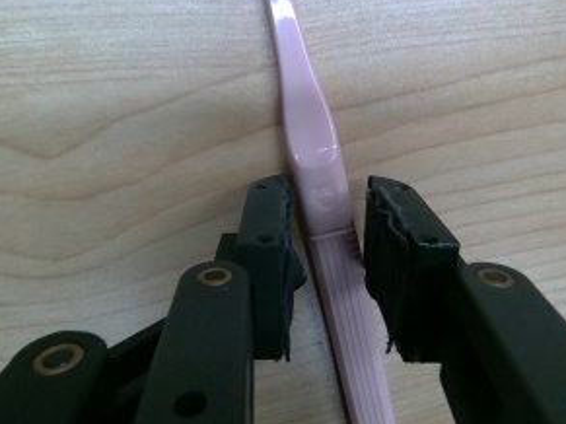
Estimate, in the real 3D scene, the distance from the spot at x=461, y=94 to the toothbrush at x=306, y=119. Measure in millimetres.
roughly 41 millimetres
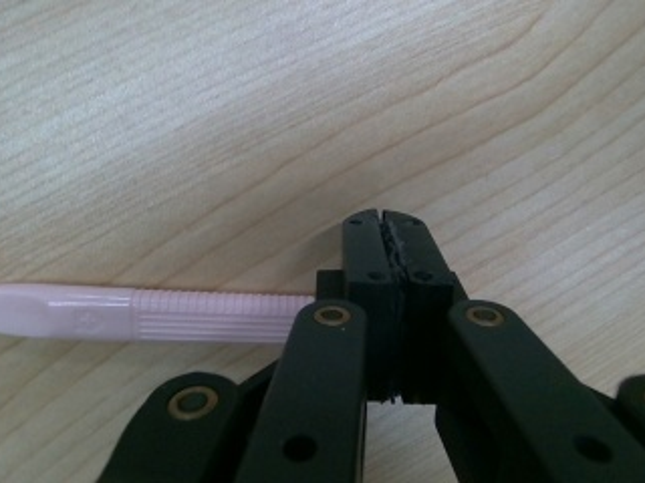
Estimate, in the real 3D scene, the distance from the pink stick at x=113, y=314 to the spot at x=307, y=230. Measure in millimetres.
roughly 50 millimetres
